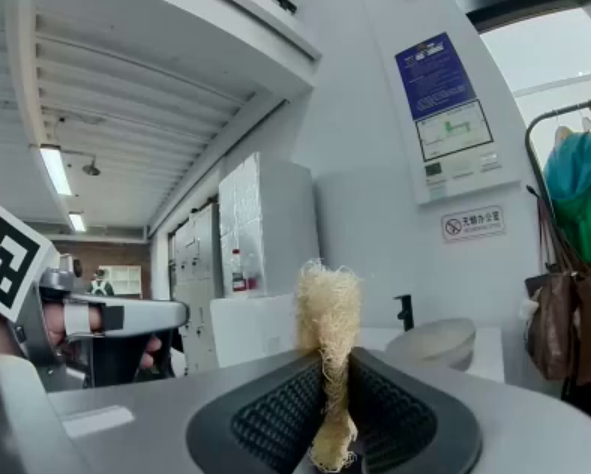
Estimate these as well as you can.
Query: How far from the spot at pixel (x=254, y=159) is the spot at pixel (x=249, y=374), in centimetres? Digits only.
Result: 110
Query: How far from the spot at pixel (x=257, y=377) is the spot at pixel (x=243, y=158), in centimetres? Digits only.
Result: 220
Query: How far from the spot at pixel (x=275, y=119) is the spot at pixel (x=261, y=104), in centimetres? Digits only.
Result: 22
